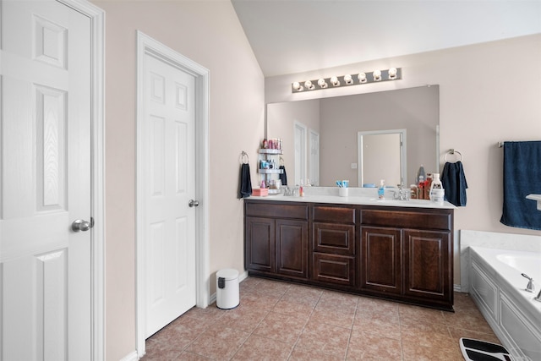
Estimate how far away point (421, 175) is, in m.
2.90
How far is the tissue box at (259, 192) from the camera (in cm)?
319.3
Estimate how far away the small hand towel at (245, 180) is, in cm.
303.3
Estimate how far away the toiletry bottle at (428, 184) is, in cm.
283.6
